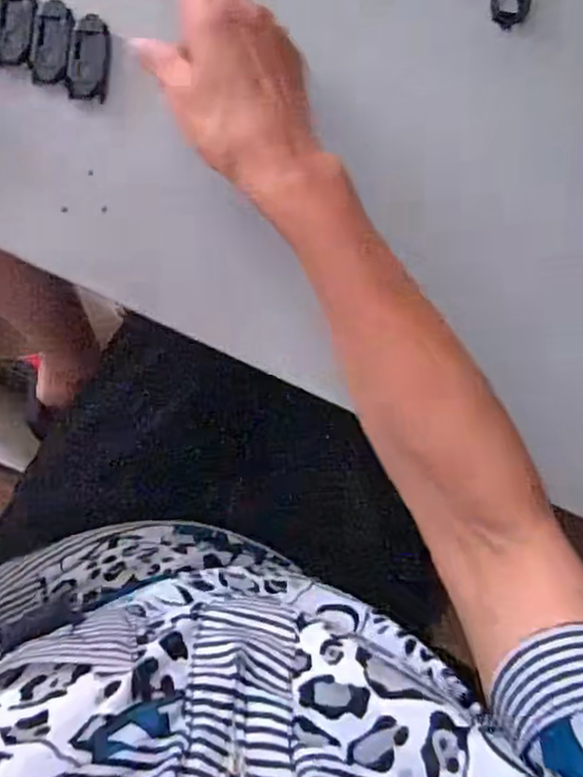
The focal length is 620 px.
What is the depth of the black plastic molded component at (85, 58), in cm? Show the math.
Opposite edges: (95, 14), (83, 100)
Physical span ≈ 5.2 cm
Span in pixels = √((95 − 83)² + (100 − 14)²) = 87 px
Distance = focal length × physical span ÷ span in pixels = 620 × 5.2 ÷ 87 = 37.1 cm
